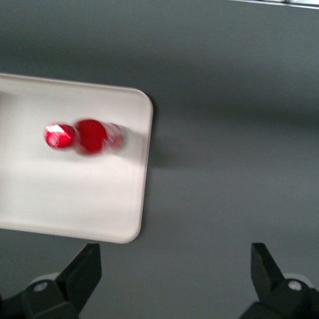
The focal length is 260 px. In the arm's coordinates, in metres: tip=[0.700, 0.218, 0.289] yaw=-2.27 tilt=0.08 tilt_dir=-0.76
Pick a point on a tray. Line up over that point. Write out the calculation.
Tray: at (53, 193)
Going straight down, the gripper lands at: (184, 181)
Gap right in the picture ≈ -0.231 m
Gap up in the picture ≈ -0.016 m
Picture right, in the arm's axes = (cos(yaw), sin(yaw)) = (cos(-2.27), sin(-2.27)) = (-0.644, -0.765)
Picture up, in the arm's axes = (-sin(yaw), cos(yaw)) = (0.765, -0.644)
Move = gap right × picture right + gap up × picture up = -0.231 × (-0.644, -0.765) + (-0.016) × (0.765, -0.644) = (0.137, 0.187) m
Goal = tip + move = (0.700, 0.218) + (0.137, 0.187) = (0.837, 0.405) m
Length of the move = √(0.137² + 0.187²) = 0.232 m
Lined up before the move (within 0.02 m)? 0.232 ≥ 0.02, so no
